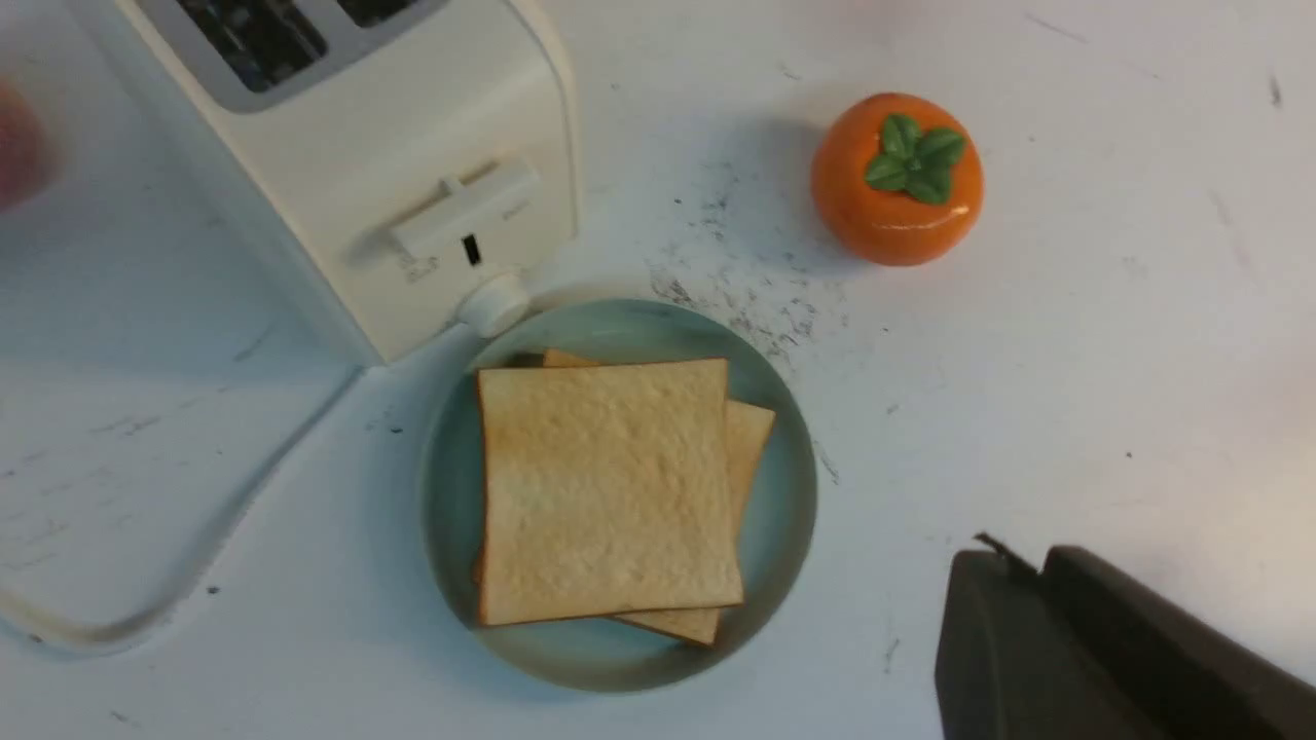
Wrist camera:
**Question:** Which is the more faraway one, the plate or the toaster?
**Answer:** plate

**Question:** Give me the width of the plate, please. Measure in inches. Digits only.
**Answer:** 7.0

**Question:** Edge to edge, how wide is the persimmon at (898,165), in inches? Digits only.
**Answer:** 3.2

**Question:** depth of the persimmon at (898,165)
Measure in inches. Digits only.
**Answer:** 16.9

